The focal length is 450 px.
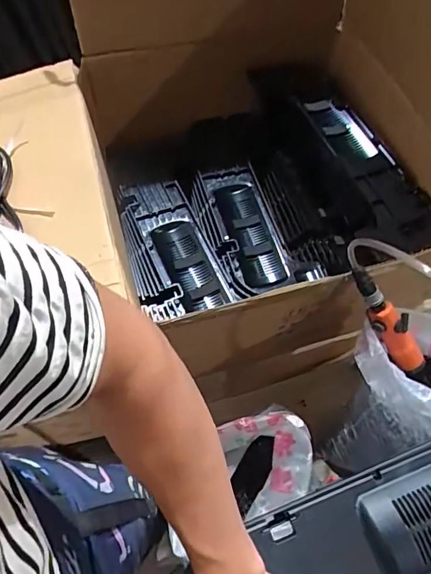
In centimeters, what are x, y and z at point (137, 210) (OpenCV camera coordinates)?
(-16.3, -16.0, 93.9)

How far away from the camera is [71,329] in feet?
0.826

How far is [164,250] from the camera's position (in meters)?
0.905

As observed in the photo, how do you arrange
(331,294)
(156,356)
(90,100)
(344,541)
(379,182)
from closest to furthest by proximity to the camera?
1. (156,356)
2. (344,541)
3. (331,294)
4. (379,182)
5. (90,100)

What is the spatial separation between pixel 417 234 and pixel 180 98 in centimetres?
65.9

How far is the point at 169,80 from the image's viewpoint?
103.6 cm

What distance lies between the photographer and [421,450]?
505mm

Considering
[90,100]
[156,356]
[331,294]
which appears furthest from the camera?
[90,100]

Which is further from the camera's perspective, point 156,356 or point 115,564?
point 115,564

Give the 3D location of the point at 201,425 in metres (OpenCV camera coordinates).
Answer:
(-0.011, 0.108, 0.349)

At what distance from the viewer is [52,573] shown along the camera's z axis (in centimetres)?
32.5

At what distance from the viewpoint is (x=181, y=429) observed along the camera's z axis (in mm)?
338

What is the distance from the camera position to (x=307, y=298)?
0.667 meters

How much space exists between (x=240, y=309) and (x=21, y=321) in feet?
1.427

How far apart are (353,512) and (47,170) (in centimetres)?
65.8

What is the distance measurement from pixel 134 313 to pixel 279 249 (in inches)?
24.03

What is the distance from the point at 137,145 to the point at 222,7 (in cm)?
36.6

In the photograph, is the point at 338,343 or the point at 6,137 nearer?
the point at 6,137

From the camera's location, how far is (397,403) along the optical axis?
0.645 metres

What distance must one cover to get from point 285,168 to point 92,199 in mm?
428

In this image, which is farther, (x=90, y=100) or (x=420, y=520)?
(x=90, y=100)

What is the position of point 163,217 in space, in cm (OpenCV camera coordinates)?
(-11.0, -14.6, 94.0)

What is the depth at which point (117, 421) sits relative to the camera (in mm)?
313
